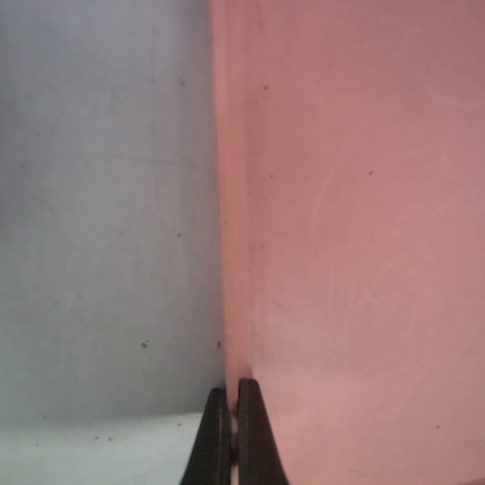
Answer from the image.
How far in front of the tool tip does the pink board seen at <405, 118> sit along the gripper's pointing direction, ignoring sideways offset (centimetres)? 1.9 cm
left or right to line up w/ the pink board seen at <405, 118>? right
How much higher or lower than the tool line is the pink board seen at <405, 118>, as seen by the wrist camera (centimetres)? up: 8.3 cm
